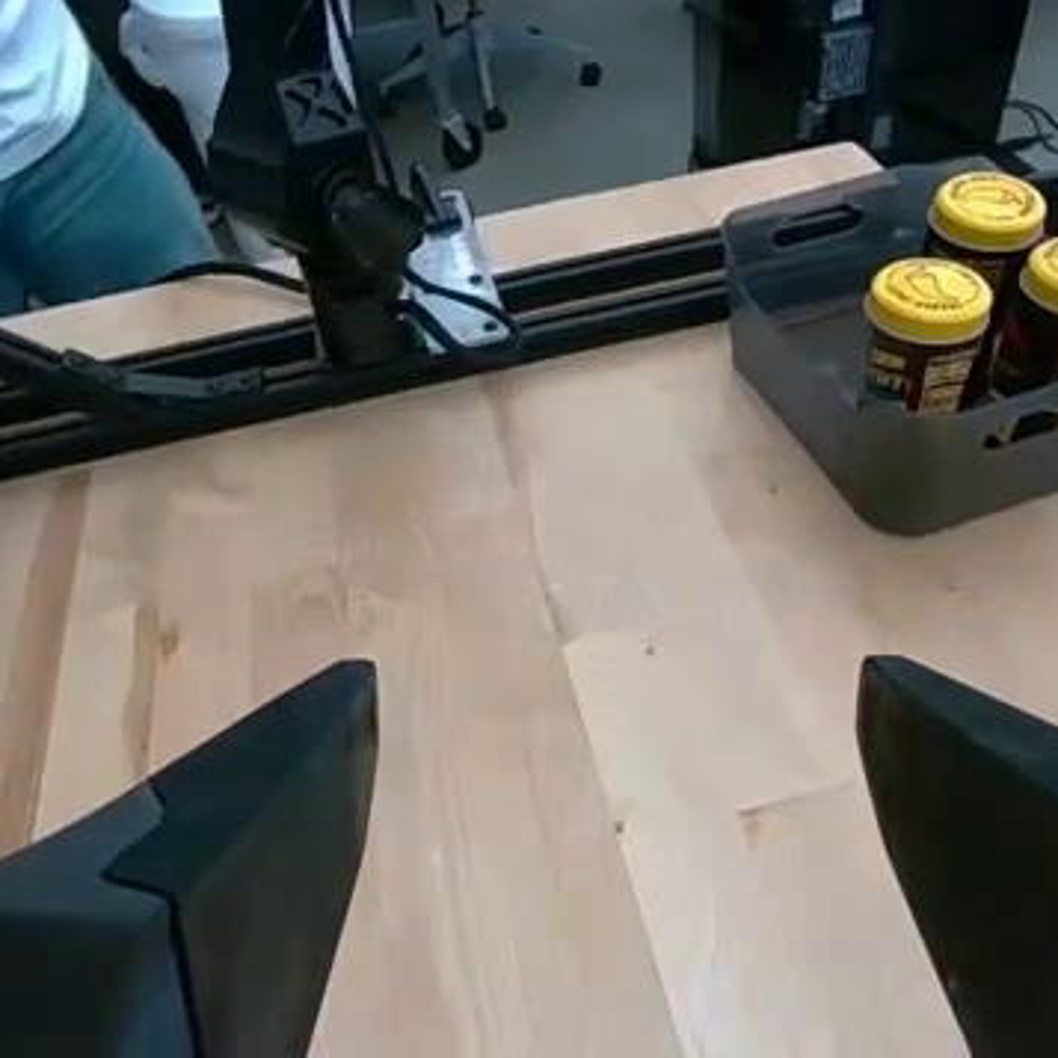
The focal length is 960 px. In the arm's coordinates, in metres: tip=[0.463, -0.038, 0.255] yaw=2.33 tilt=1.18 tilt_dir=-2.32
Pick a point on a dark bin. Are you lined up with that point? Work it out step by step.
Dark bin: pixel (926, 475)
Spot straight below the gripper: below the image
Gap right in the image ≈ 0.137 m
Gap up in the image ≈ 0.258 m
Image right, in the arm's axes = (cos(yaw), sin(yaw)) = (cos(2.33), sin(2.33)) = (-0.688, 0.725)
Image up, in the arm's axes = (-sin(yaw), cos(yaw)) = (-0.725, -0.688)
Move = gap right × image right + gap up × image up = 0.137 × (-0.688, 0.725) + 0.258 × (-0.725, -0.688) = (-0.281, -0.078) m
New position = tip + move = (0.463, -0.038) + (-0.281, -0.078) = (0.182, -0.116) m
Distance to move = √((-0.281)² + (-0.078)²) = 0.292 m
Lined up (within 0.02 m)? 0.292 ≥ 0.02, so no
